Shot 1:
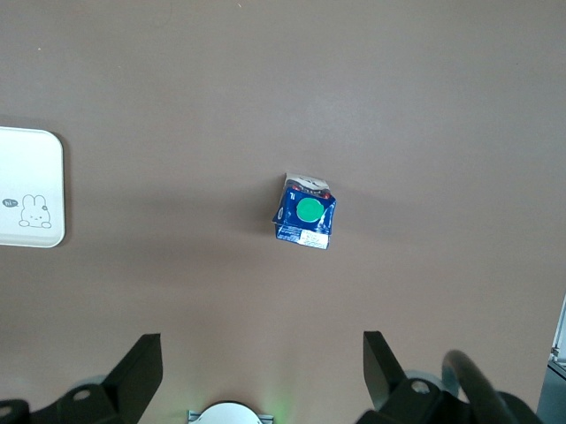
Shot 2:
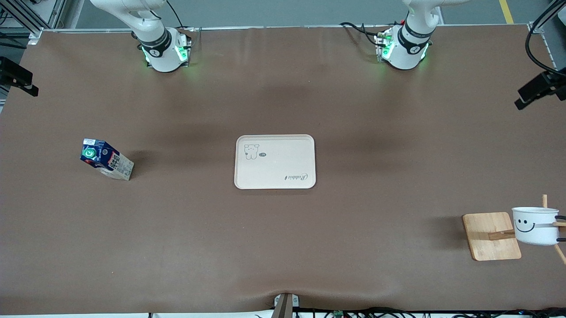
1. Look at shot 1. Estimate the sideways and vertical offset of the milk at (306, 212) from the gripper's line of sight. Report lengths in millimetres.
right 42 millimeters and up 26 millimeters
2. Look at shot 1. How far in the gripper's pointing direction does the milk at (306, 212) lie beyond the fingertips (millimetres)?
301 millimeters
